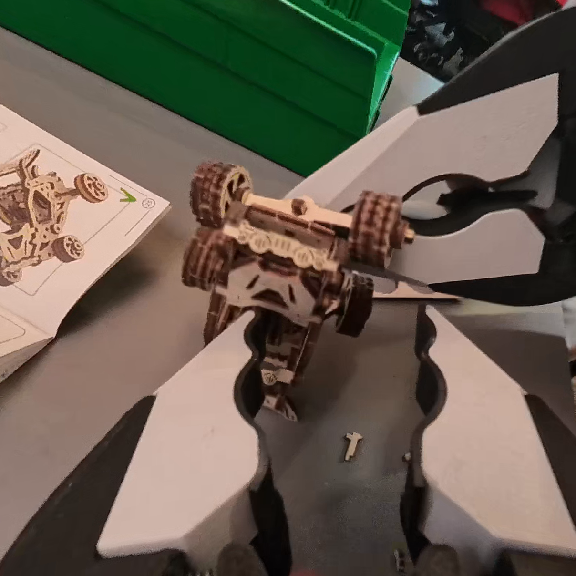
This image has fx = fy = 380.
Comparing the spot at (509, 126) and the spot at (254, 481), the more distant object is the spot at (509, 126).
When the spot at (267, 168) and the spot at (122, 443) are compared by camera distance, the farther is the spot at (267, 168).
The spot at (81, 475) and the spot at (313, 199) differ in depth, and the closer of them is the spot at (81, 475).
Seen from the camera, the spot at (475, 113) lies at a depth of 12 cm.
Between the spot at (122, 443) and the spot at (475, 113), the distance is 13 cm.
The 3D distance between the spot at (254, 481) and the spot at (81, 475) comes to 3 cm.
The spot at (509, 126) lies at a distance from the spot at (313, 199) of about 6 cm.
